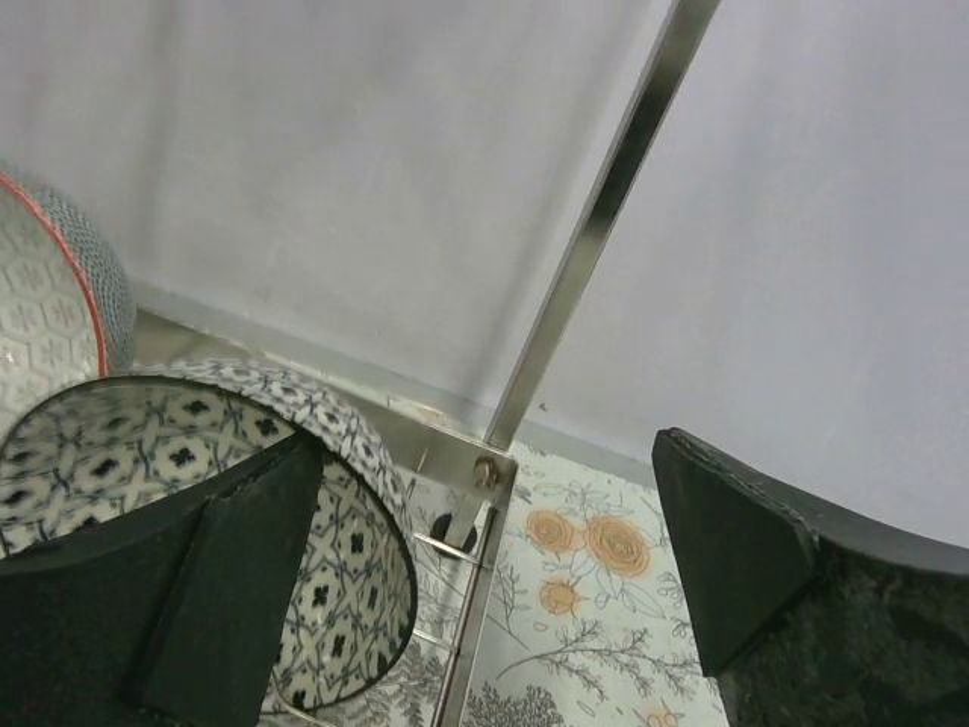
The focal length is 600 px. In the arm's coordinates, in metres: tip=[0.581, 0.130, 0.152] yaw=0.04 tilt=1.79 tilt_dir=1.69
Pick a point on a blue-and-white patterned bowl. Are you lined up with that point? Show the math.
Blue-and-white patterned bowl: pixel (85, 303)
Spot straight below the gripper: (371, 696)
Error right in the picture ≈ -0.131 m
Error up in the picture ≈ 0.063 m
Picture right, in the arm's axes = (cos(yaw), sin(yaw)) = (cos(0.04), sin(0.04)) = (0.999, 0.040)
Picture up, in the arm's axes = (-sin(yaw), cos(yaw)) = (-0.040, 0.999)
Move = error right * picture right + error up * picture up = -0.131 * (0.999, 0.040) + 0.063 * (-0.040, 0.999) = (-0.133, 0.058) m
New position = tip + move = (0.581, 0.130) + (-0.133, 0.058) = (0.448, 0.188) m
Length of the move = sqrt((-0.133)^2 + 0.058^2) = 0.145 m
Lined up (within 0.02 m)? 0.145 >= 0.02, so no
